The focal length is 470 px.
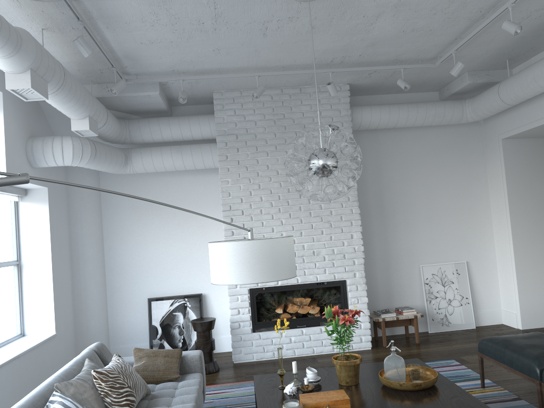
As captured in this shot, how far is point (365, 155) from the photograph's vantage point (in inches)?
250

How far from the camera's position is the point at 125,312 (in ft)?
19.6

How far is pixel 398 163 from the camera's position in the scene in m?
6.38

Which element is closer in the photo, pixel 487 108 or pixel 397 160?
pixel 487 108

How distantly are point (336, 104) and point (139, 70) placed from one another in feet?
7.68

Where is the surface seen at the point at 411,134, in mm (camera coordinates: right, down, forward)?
(1908, -952, 6421)

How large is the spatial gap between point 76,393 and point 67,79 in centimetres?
236

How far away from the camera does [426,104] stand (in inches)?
236

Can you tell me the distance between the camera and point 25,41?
3.08 metres

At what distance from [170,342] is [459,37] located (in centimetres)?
473

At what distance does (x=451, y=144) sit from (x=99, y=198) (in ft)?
15.6

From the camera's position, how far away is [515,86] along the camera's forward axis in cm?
500

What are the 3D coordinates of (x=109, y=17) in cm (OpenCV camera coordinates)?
(-125, -143, 360)

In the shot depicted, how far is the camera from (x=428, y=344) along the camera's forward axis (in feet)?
18.4

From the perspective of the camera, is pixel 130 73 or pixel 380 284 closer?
pixel 130 73

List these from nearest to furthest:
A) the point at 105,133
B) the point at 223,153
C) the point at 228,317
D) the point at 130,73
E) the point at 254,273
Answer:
the point at 254,273 < the point at 130,73 < the point at 105,133 < the point at 223,153 < the point at 228,317

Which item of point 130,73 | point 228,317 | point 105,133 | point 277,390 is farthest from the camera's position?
point 228,317

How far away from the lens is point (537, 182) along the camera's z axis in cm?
610

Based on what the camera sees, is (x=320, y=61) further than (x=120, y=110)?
No

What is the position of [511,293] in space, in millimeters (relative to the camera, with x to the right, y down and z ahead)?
(3110, 1163, 6122)

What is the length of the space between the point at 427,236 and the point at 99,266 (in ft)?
14.1

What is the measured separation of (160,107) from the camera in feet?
18.7

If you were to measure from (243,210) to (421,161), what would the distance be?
2.59m
